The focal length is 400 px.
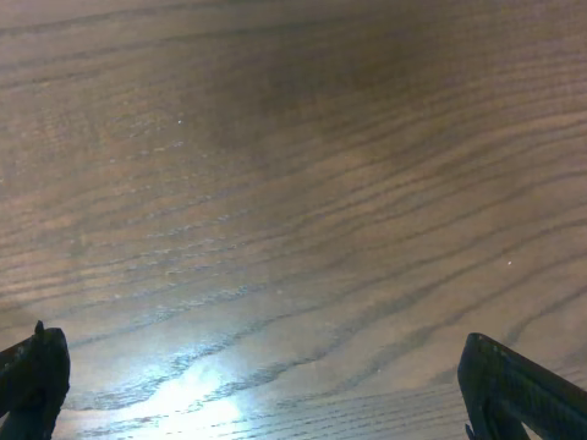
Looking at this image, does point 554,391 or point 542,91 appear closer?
point 554,391

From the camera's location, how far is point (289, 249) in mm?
205

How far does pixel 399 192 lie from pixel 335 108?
5.4 centimetres

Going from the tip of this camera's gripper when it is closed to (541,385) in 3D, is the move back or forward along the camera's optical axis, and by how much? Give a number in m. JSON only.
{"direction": "back", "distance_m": 0.021}

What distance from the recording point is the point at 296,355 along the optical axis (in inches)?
8.14

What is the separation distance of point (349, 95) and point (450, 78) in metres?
0.05

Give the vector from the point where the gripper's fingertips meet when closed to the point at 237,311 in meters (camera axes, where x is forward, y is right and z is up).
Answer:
(0.111, -0.022, -0.013)

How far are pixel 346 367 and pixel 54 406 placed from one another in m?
0.15

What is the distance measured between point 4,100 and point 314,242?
18.3 centimetres

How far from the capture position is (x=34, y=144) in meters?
0.20

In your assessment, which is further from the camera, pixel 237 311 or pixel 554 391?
pixel 237 311

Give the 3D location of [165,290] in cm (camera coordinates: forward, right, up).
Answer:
(20.5, -6.8, -3.7)

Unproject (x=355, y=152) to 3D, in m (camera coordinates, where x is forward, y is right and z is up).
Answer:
(0.204, 0.031, 0.034)

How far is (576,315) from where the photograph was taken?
0.21 m

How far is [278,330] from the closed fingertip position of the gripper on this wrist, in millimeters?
114

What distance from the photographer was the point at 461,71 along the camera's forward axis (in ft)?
0.67

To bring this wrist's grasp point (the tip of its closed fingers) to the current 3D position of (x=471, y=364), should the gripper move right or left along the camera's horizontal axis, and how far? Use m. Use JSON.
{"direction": "right", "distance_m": 0.049}

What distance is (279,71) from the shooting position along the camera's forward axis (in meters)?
0.20

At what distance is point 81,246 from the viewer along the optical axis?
0.20 m

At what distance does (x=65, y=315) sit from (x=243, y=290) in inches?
3.87

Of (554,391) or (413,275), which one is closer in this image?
(554,391)

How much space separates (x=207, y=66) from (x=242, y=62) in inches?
0.73

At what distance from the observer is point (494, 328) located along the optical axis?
208mm

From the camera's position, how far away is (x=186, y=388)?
8.13 inches

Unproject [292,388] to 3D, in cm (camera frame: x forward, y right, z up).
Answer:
(20.7, -0.1, -8.8)
